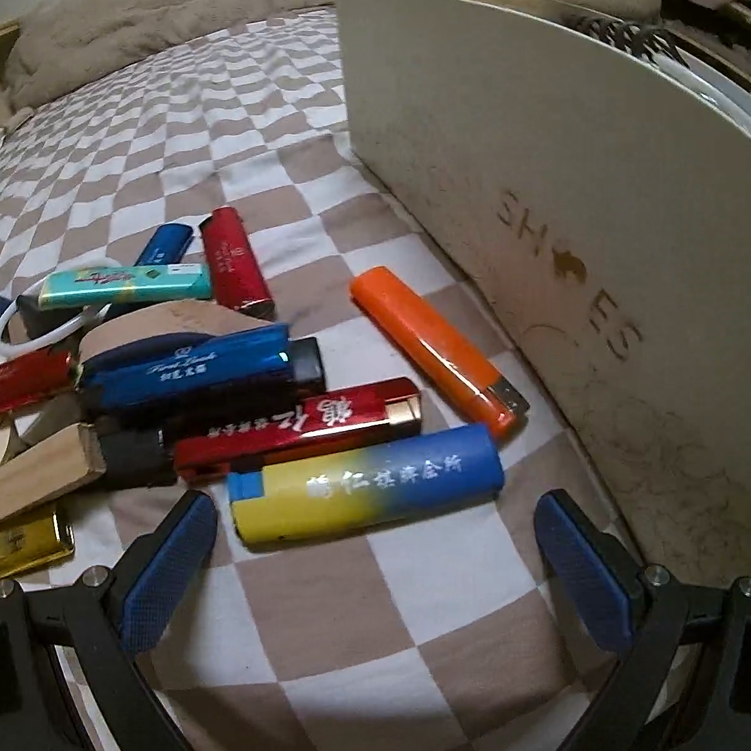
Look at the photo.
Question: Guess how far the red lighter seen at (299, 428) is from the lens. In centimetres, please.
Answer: 11.2 cm.

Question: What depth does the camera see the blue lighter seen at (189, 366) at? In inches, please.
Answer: 4.4 in.

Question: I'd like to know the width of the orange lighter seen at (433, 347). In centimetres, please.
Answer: 2.0 cm.

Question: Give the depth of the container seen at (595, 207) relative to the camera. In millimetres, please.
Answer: 76 mm.

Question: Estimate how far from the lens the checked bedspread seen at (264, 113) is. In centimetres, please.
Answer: 25.8 cm.

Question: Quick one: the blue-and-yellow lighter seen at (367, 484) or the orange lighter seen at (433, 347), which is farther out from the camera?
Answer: The orange lighter.

